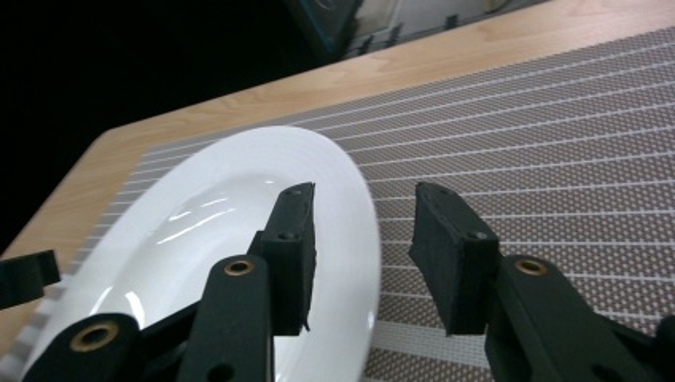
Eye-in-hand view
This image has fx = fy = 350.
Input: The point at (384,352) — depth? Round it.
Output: That's 14 cm.
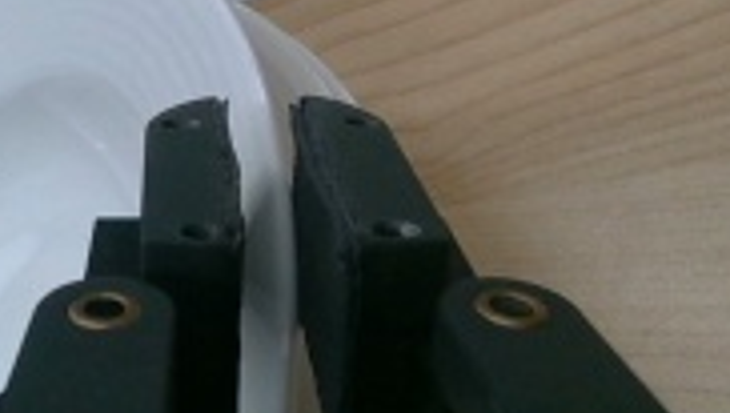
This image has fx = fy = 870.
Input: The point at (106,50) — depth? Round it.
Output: That's 17 cm.
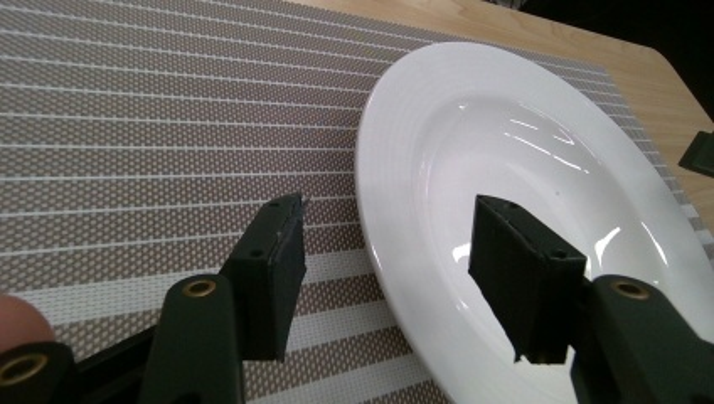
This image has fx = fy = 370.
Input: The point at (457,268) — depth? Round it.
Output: That's 17 cm.
